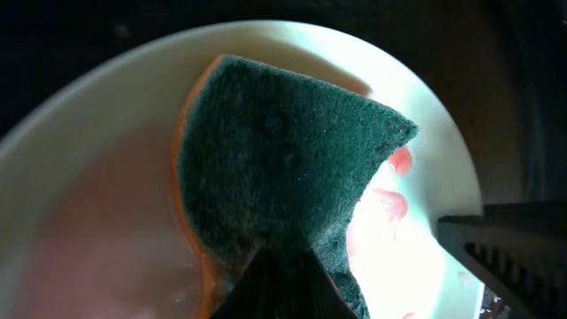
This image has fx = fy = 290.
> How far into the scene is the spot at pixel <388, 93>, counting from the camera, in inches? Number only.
4.8
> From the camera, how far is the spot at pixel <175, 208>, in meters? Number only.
0.100
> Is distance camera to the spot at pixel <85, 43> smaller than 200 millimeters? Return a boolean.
True
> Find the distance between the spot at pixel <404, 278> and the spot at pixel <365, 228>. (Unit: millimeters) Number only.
38
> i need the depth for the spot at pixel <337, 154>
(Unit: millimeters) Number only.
98
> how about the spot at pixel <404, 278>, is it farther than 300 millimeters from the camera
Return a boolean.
False
